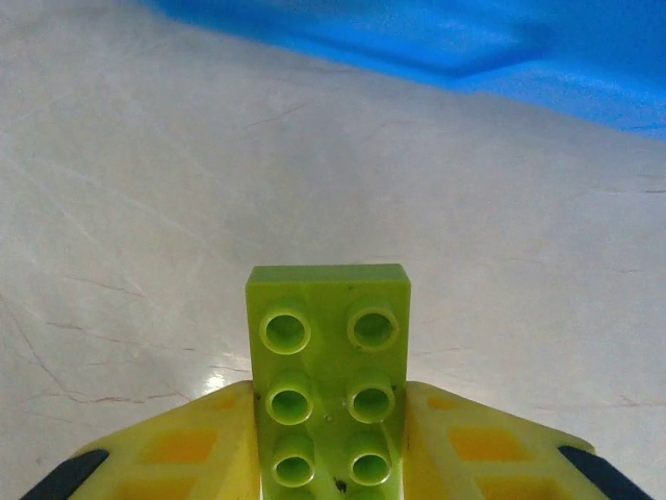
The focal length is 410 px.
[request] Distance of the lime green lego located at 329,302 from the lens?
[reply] The lime green lego located at 329,302 is at a depth of 7.8 centimetres.
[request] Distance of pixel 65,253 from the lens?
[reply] Pixel 65,253 is at a depth of 12.4 centimetres.
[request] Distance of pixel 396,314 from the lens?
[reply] Pixel 396,314 is at a depth of 7.9 centimetres.
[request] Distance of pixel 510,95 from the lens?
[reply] Pixel 510,95 is at a depth of 12.1 centimetres.
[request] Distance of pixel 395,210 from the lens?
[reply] Pixel 395,210 is at a depth of 12.8 centimetres.
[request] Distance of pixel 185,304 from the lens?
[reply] Pixel 185,304 is at a depth of 13.1 centimetres.
